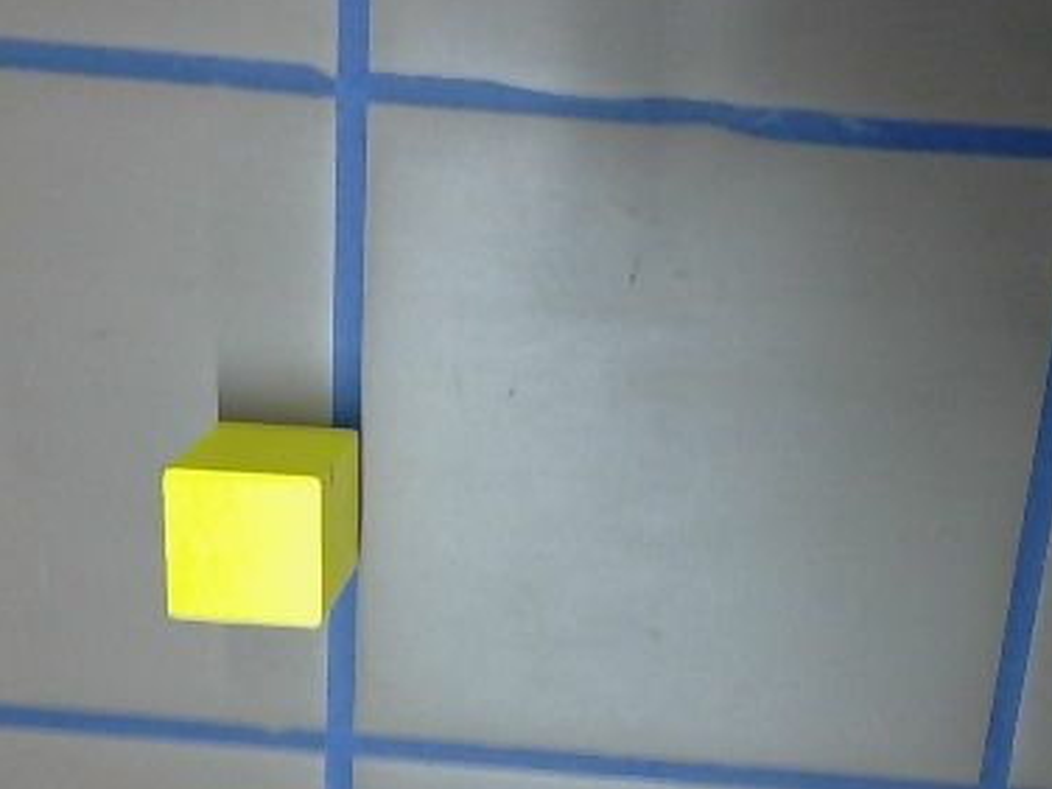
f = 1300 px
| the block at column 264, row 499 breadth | 6.3 centimetres. |
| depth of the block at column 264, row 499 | 40.4 centimetres. |
